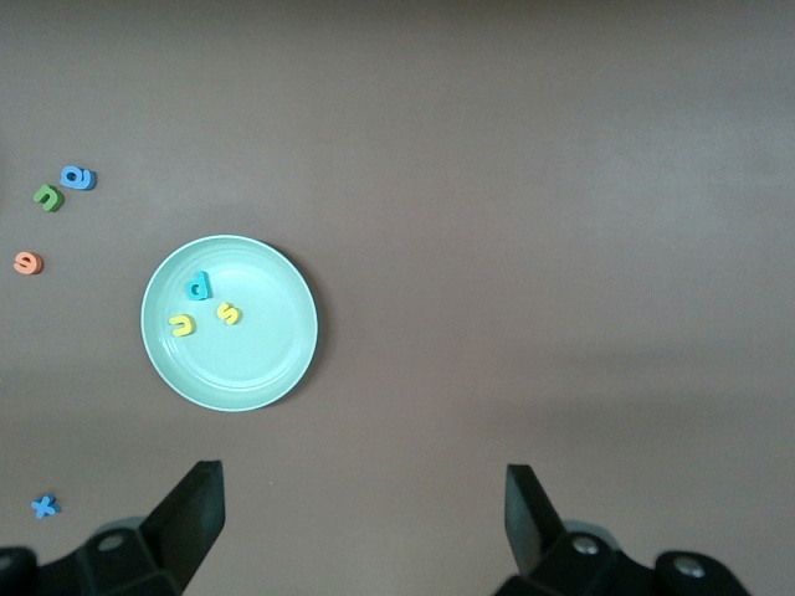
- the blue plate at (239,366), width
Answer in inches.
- 7.8 in
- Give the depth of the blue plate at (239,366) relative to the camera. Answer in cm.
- 55.6 cm
